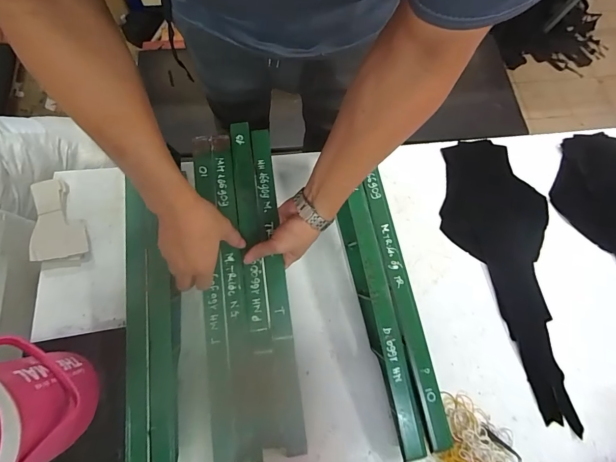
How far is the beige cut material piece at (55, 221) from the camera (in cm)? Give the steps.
Edges: (55, 178), (55, 261)
Actual size ≈ 14.7 cm
Apparent size = 261 - 178 = 83 px
Focal length ≈ 340 px
Depth = focal length · actual size / apparent size = 340 · 14.7 / 83 = 60.2 cm
